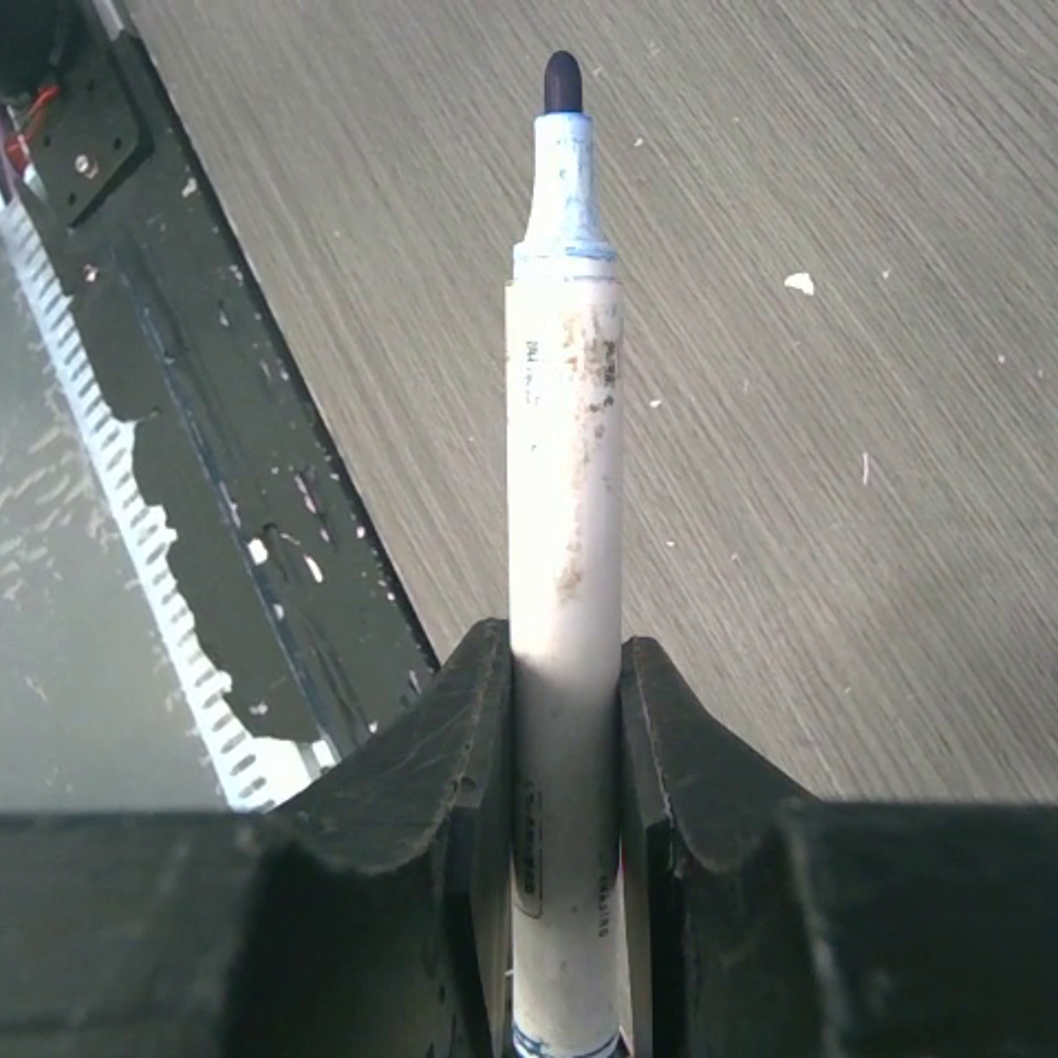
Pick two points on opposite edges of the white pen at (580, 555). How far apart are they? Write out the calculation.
Physical size ≈ 1.4 cm
Endpoints: (510, 555), (620, 555)
Size in the image = 620 − 510 = 110 px
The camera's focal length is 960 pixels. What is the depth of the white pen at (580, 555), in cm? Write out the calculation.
Distance = focal length × physical size ÷ size in the image = 960 × 1.4 ÷ 110 = 12.2 cm
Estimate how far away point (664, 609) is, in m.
0.332
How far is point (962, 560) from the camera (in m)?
0.288
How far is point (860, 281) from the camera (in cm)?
30.3
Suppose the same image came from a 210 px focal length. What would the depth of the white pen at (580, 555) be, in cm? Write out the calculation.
Distance = focal length × physical size ÷ size in the image = 210 × 1.4 ÷ 110 = 2.7 cm
